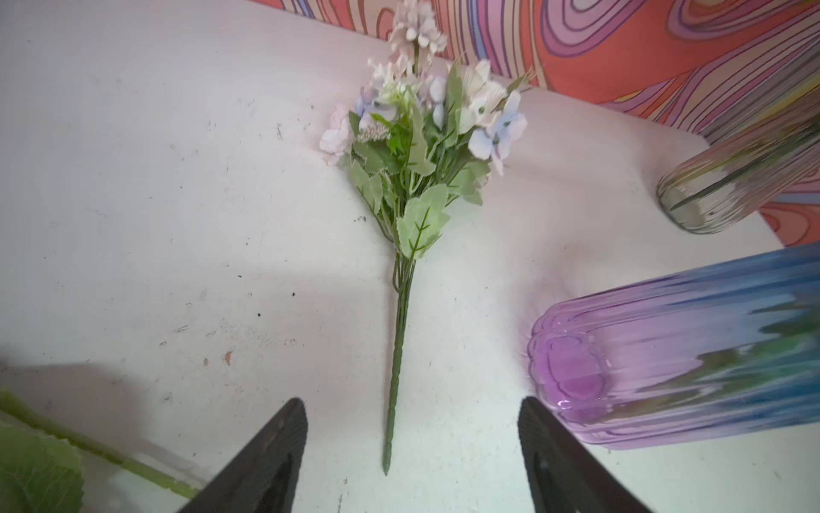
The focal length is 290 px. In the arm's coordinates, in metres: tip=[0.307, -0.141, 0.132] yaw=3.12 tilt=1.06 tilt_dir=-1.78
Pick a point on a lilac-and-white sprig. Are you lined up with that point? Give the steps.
Lilac-and-white sprig: pixel (426, 133)
Going straight down, the gripper lands at: (353, 432)
Error right in the image ≈ 0.022 m
Error up in the image ≈ 0.180 m
Image right, in the arm's axes = (cos(yaw), sin(yaw)) = (cos(3.12), sin(3.12)) = (-1.000, 0.022)
Image up, in the arm's axes = (-sin(yaw), cos(yaw)) = (-0.022, -1.000)
Move = error right * image right + error up * image up = 0.022 * (-1.000, 0.022) + 0.180 * (-0.022, -1.000) = (-0.026, -0.180) m
New position = tip + move = (0.307, -0.141) + (-0.026, -0.180) = (0.281, -0.321) m
Distance to move = sqrt((-0.026)^2 + (-0.180)^2) = 0.182 m
Lined up (within 0.02 m)? 0.182 >= 0.02, so no
